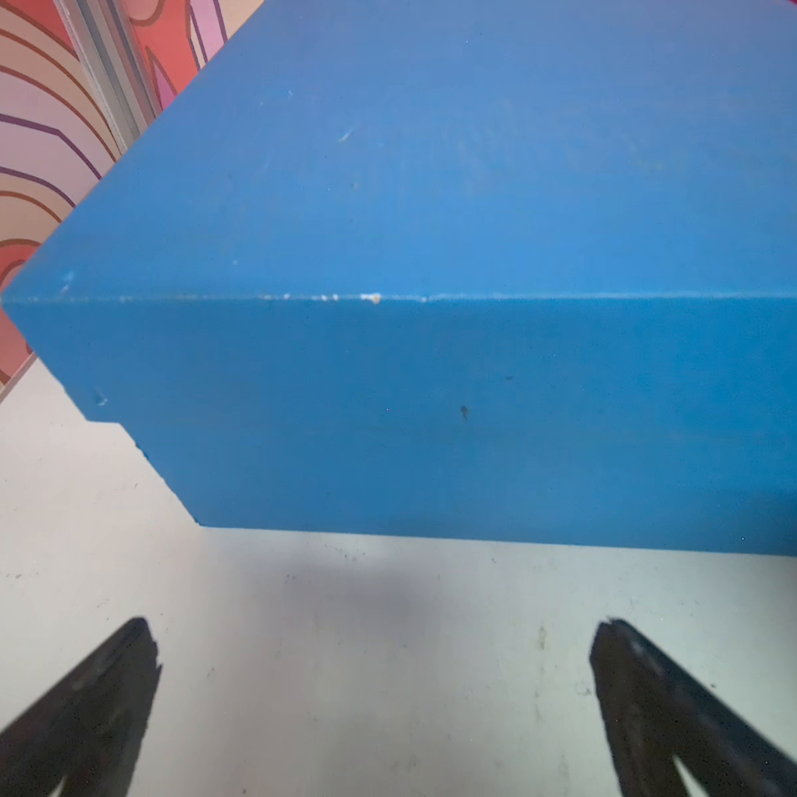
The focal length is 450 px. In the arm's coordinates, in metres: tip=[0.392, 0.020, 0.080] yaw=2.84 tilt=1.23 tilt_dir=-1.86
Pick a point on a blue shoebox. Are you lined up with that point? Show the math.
Blue shoebox: pixel (546, 269)
Going straight down, the gripper lands at: (377, 711)
Gap right in the image: about 0.038 m
Gap up in the image: about 0.052 m
Image right, in the arm's axes = (cos(yaw), sin(yaw)) = (cos(2.84), sin(2.84)) = (-0.955, 0.297)
Image up, in the arm's axes = (-sin(yaw), cos(yaw)) = (-0.297, -0.955)
Move = gap right * image right + gap up * image up = 0.038 * (-0.955, 0.297) + 0.052 * (-0.297, -0.955) = (-0.052, -0.038) m
Target = tip + move = (0.392, 0.020) + (-0.052, -0.038) = (0.340, -0.018) m
Length of the move = sqrt((-0.052)^2 + (-0.038)^2) = 0.064 m
Lined up (within 0.02 m)? 0.064 >= 0.02, so no
